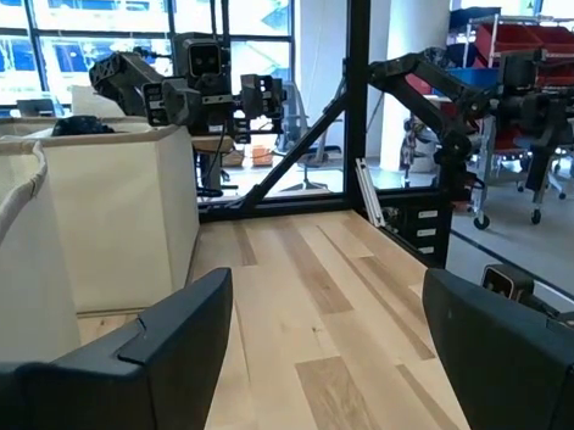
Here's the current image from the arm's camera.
Q1. Does the point at (271, 289) or the point at (293, 59) sit farther from the camera?
A1. That's the point at (293, 59).

Q2. How far is it from the point at (468, 238) over to the point at (271, 289)?
A2. It's about 88.7 inches.

Q3. Which sits closer to the camera, the point at (291, 409) or the point at (555, 227), in this frame?
A3. the point at (291, 409)

